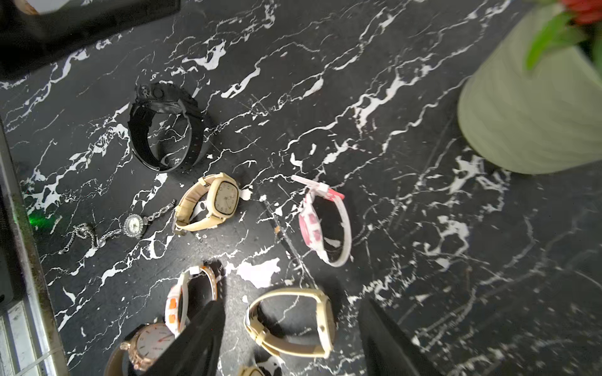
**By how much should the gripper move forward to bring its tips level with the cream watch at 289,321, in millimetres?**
About 59 mm.

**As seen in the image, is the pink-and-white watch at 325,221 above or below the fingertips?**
In the image, the pink-and-white watch at 325,221 is above the fingertips.

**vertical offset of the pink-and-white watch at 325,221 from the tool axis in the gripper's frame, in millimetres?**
It's 28 mm down.

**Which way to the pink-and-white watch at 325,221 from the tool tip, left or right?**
Right, as far as I can tell.

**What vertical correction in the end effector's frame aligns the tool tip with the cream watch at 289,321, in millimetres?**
Move the gripper 97 mm down.

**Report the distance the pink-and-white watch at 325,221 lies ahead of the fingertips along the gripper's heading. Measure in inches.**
Close to 4 in.

